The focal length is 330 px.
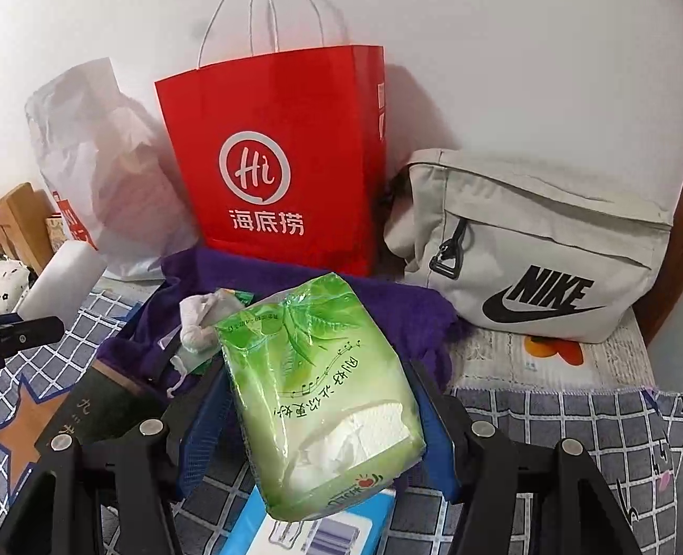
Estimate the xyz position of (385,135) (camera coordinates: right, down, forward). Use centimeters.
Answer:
(5.7, -17.8, 37.9)

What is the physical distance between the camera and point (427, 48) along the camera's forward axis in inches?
11.79

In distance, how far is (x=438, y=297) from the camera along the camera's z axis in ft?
1.078

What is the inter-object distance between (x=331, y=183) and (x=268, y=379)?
244 mm

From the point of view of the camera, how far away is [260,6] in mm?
295

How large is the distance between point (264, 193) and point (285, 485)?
0.305 meters

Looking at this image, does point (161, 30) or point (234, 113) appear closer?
point (234, 113)

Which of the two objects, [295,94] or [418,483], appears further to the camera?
[295,94]

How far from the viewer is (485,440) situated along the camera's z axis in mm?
70

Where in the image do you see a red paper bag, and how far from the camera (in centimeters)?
(279, 159), 30.5 centimeters

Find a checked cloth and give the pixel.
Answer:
(603, 431)

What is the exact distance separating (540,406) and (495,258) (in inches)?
6.16

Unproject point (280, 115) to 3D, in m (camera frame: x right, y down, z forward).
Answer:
(-0.055, -0.152, 0.275)

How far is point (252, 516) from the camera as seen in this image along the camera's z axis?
16.0 centimetres

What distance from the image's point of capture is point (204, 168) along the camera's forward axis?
13.24 inches

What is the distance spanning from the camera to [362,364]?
10.3cm

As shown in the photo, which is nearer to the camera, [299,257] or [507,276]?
[507,276]

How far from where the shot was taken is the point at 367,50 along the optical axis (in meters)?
0.256

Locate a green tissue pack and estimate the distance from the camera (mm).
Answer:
(315,391), 98 mm

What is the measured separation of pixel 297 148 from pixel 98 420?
1.020 ft
